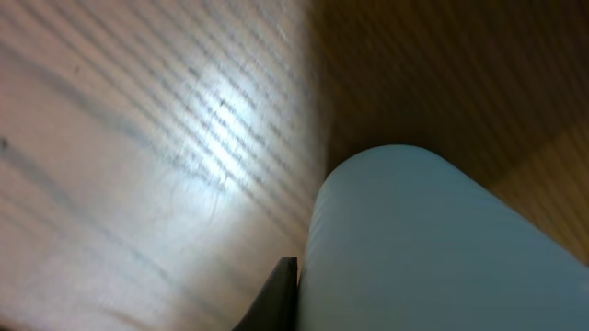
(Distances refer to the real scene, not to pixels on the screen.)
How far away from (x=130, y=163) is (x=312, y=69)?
85 millimetres

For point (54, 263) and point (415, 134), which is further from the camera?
point (54, 263)

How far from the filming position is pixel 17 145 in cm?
12.3

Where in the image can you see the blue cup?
(432, 248)

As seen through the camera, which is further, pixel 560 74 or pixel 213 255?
pixel 213 255

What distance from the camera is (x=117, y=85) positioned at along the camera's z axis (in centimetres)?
10.8

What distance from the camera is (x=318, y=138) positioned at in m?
0.113

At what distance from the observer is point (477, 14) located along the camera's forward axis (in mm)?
89

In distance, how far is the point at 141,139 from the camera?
11.8cm

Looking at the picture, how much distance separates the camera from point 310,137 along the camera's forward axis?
0.114 meters

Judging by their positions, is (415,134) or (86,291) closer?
(415,134)

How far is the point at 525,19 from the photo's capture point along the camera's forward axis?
8.9 cm

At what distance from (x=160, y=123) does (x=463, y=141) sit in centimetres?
11.4

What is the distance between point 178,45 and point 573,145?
0.146 metres

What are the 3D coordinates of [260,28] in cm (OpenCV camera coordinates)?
(-1.2, -4.4, 9.6)

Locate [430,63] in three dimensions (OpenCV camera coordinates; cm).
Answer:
(4.4, -3.4, 9.7)

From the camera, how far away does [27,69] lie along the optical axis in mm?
107
